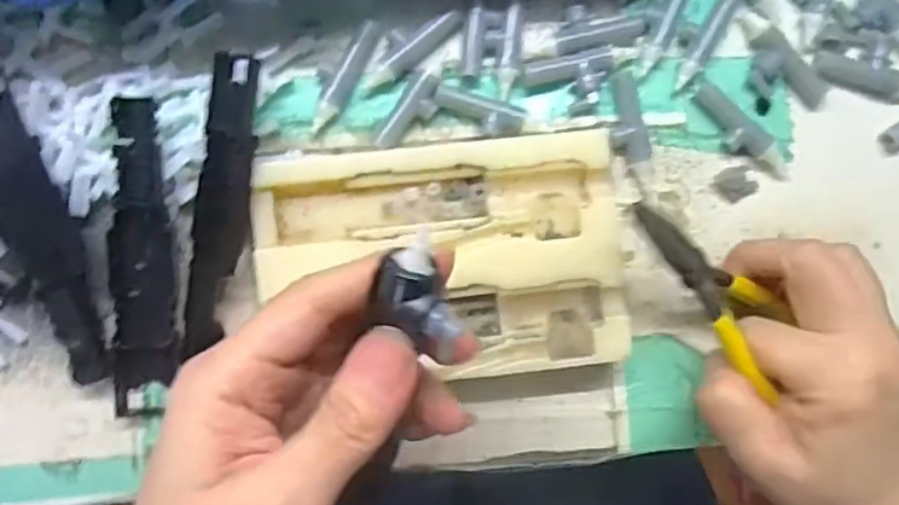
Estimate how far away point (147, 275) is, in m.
0.257
